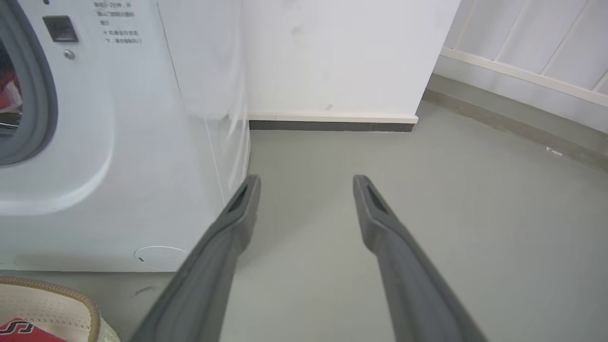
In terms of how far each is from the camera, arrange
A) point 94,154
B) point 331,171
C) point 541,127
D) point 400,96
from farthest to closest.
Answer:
point 541,127, point 400,96, point 331,171, point 94,154

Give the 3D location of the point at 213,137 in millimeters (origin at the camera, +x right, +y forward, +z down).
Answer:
(-134, 353, -43)

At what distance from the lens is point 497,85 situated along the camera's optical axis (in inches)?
50.60

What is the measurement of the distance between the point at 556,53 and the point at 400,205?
121.1 cm

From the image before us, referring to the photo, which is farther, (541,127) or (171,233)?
(541,127)

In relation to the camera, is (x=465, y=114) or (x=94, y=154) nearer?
(x=94, y=154)

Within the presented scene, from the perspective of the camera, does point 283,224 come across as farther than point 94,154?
Yes

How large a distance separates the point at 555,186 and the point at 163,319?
1.19m

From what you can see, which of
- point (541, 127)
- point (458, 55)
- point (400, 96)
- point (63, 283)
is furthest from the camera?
point (458, 55)

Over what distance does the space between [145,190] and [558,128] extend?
159.5cm

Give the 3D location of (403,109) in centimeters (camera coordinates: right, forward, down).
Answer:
(40.8, 94.9, -22.9)

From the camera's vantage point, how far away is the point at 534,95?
1.22m

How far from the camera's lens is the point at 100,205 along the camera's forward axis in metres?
0.33

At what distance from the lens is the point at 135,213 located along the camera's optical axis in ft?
1.14

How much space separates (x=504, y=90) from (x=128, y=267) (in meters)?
1.80

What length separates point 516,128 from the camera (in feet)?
3.46

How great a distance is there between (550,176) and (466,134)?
33.0 cm

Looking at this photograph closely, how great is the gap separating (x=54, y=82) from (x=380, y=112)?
0.92 meters

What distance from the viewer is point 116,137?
0.846 ft

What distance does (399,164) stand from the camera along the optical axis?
84.0 centimetres

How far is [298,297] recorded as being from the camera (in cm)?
49.1

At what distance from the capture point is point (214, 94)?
1.211 feet

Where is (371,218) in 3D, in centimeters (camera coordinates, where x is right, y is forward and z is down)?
(2.6, 8.8, 1.9)
